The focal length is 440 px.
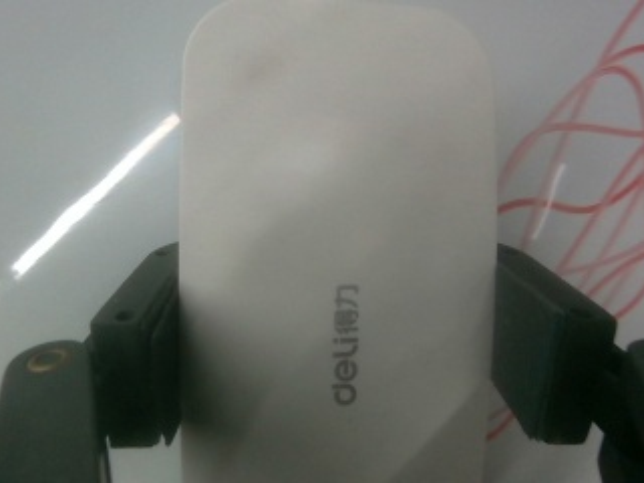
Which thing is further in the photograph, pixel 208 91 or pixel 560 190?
pixel 560 190

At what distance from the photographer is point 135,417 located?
2.67 inches

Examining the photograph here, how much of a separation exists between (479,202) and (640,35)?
88 mm

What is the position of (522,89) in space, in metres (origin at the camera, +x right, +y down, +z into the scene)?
(0.053, -0.041, 0.121)

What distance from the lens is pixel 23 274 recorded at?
0.12 m

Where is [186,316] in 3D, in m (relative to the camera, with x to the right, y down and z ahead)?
(-0.025, 0.014, 0.079)

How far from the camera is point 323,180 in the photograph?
7.9 cm

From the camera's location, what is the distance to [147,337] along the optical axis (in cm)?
6.6

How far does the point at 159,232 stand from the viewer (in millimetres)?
128

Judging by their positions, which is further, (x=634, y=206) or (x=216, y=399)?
(x=634, y=206)

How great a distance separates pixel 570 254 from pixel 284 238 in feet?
0.29

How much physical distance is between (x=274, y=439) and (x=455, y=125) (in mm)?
66

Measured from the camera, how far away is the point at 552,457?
0.13m

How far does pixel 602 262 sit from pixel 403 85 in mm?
87

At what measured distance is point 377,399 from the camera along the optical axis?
7.9 centimetres

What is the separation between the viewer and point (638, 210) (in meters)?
0.13

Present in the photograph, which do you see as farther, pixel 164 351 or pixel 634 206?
pixel 634 206

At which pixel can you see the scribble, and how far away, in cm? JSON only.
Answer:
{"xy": [608, 172], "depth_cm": 12.6}

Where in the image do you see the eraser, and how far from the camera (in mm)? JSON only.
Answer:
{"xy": [337, 250], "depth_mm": 79}
